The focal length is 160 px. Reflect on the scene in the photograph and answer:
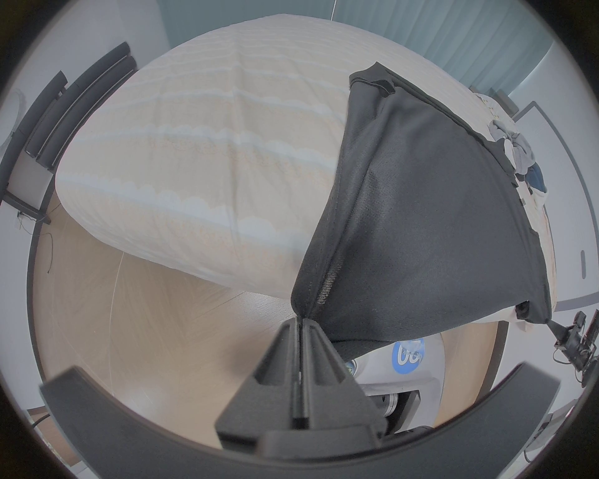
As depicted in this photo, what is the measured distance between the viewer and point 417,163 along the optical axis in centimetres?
13.7

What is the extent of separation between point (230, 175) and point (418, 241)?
16.7 cm

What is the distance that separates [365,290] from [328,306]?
1.22 inches

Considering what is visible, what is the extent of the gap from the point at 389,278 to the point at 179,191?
0.18 metres

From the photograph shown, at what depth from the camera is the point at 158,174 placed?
0.11 m

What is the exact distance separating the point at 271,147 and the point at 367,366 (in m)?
0.36

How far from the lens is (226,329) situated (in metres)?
0.49

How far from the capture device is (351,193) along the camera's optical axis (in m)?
0.12

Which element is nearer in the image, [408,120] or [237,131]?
[237,131]

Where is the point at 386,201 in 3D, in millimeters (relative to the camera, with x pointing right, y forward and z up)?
(72, 122, 31)

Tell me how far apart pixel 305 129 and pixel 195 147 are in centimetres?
10.5

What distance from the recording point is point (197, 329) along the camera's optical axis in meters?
0.45

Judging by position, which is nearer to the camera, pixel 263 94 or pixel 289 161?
pixel 289 161

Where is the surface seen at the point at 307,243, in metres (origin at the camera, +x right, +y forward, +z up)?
(0.006, 0.115, -0.003)

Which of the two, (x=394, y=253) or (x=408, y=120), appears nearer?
(x=394, y=253)

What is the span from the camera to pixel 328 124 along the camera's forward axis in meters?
0.14

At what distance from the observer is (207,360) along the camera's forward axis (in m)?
0.41

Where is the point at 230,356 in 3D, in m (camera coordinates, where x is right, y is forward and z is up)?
(-0.225, 0.433, -0.383)

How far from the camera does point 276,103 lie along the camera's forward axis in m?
0.14

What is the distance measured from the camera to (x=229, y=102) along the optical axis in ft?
0.46
